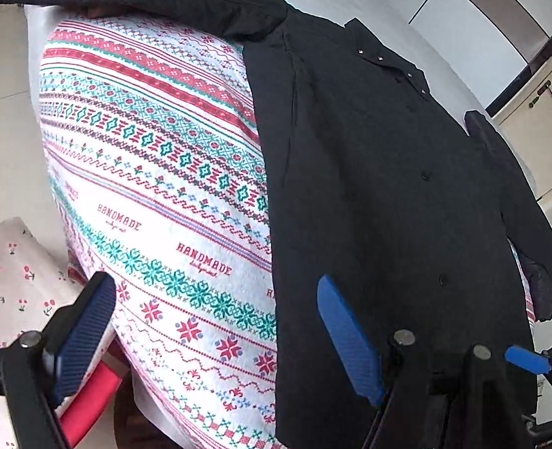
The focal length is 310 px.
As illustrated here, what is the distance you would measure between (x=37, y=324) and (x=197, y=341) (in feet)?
0.611

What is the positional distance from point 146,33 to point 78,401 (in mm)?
408

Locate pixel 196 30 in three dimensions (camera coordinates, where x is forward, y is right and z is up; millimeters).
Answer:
(317, -91, 245)

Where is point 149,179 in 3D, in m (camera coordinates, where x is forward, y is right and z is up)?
(0.207, -0.092, 0.032)

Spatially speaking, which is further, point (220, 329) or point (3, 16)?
point (3, 16)

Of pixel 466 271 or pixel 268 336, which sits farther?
pixel 466 271

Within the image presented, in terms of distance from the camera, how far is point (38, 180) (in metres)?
0.503

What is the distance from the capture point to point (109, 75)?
0.228 m

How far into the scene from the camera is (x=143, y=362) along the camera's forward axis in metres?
0.193

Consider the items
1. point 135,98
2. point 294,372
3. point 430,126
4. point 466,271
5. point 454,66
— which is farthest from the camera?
point 454,66

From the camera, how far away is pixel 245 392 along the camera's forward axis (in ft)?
0.574

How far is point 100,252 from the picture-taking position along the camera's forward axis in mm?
198

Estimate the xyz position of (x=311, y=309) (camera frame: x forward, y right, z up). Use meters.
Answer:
(0.181, 0.023, -0.052)

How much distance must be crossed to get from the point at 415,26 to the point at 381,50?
6.532 ft

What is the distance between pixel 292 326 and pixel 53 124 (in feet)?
0.889

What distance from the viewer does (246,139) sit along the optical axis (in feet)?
0.872

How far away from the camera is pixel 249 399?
0.571ft

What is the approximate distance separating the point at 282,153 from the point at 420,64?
0.899m

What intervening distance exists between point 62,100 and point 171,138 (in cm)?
11.8

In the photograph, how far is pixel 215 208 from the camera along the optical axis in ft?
0.728

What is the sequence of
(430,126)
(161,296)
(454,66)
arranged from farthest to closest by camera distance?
(454,66)
(430,126)
(161,296)

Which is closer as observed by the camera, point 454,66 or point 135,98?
point 135,98

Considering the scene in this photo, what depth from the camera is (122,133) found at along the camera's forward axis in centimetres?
21.2
